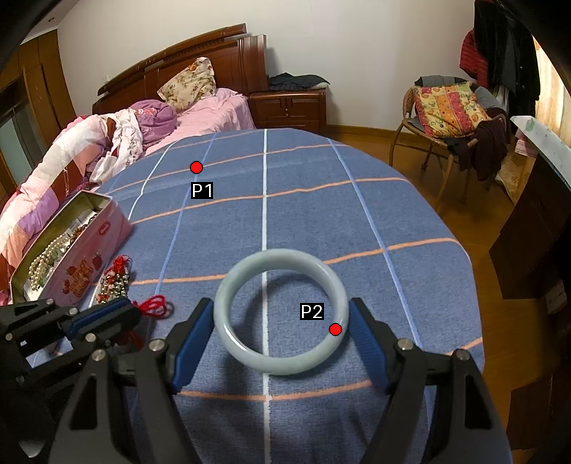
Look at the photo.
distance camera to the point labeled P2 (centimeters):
10.0
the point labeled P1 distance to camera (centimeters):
28.2
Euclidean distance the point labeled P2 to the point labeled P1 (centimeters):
27.7
